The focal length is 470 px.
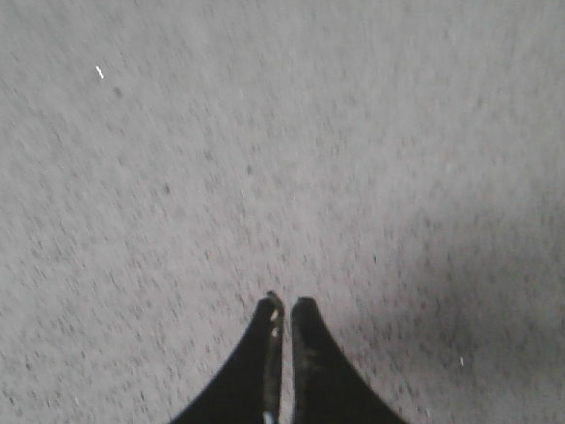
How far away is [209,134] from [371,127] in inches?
4.71

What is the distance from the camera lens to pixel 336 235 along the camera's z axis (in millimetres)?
316

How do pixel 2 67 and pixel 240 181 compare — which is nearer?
pixel 240 181

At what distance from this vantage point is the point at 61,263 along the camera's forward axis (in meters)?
0.324

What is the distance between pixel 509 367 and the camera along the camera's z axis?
27.9cm

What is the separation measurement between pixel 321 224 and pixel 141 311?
131mm

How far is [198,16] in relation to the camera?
1.282ft

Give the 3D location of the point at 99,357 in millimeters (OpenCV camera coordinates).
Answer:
(-115, 91, 300)

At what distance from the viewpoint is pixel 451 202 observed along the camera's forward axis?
31.7 centimetres

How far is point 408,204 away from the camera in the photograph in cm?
31.9

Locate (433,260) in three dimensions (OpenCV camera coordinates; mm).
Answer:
(97, 31, 305)

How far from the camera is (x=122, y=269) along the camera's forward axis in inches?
12.57

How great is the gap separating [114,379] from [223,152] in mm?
166

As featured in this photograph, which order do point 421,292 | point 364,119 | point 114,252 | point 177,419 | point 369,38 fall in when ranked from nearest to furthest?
point 177,419 → point 421,292 → point 114,252 → point 364,119 → point 369,38

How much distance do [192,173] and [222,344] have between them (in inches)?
4.80

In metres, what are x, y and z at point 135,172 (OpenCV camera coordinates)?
(-0.107, -0.029, 0.345)

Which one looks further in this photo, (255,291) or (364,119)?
(364,119)

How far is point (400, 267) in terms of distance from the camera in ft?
1.000

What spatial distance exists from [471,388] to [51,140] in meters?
0.336

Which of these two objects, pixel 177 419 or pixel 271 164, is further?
pixel 271 164

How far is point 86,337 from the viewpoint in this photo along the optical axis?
0.305 m

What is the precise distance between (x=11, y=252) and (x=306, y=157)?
0.707 ft

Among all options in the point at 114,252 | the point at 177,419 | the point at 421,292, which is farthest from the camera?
the point at 114,252
